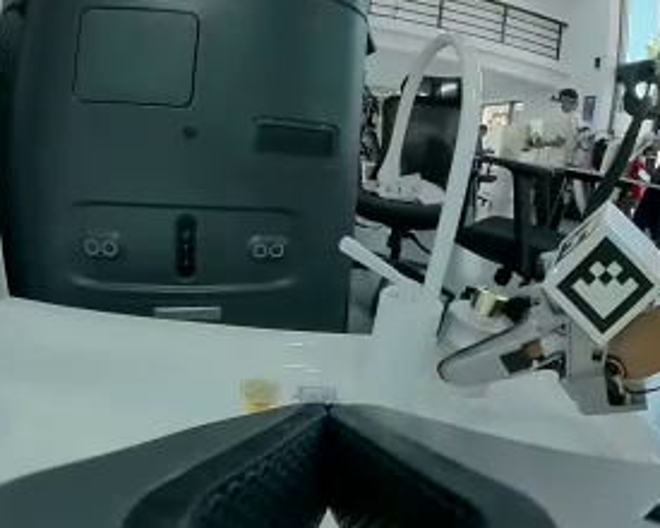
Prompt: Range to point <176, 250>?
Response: Looks like 463 mm.

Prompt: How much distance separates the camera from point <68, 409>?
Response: 250 mm from the camera.

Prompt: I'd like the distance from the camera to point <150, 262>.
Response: That's 456 mm.

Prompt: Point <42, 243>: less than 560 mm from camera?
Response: yes

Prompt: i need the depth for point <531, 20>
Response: Approximately 4128 mm.

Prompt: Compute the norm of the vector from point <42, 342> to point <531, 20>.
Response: They're about 6136 mm apart.

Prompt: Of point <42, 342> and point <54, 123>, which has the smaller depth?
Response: Going with point <42, 342>.

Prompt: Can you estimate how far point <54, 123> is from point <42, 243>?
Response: Close to 154 mm.

